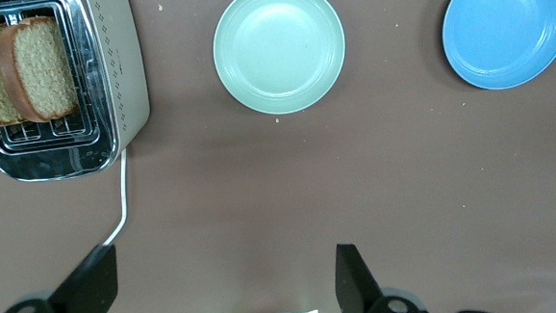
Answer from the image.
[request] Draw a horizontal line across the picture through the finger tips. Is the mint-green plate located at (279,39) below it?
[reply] no
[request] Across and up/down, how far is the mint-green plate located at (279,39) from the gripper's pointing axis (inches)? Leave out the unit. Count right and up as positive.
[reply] (2.1, 5.4)
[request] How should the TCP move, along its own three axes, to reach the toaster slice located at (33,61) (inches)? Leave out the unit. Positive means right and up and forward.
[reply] (-8.3, 3.7, 8.7)
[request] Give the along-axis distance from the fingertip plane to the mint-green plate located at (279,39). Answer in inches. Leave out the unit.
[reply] 16.7
